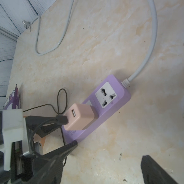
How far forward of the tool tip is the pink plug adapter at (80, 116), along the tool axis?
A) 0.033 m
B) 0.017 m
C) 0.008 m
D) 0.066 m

D

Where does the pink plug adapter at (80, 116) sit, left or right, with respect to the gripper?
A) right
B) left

B

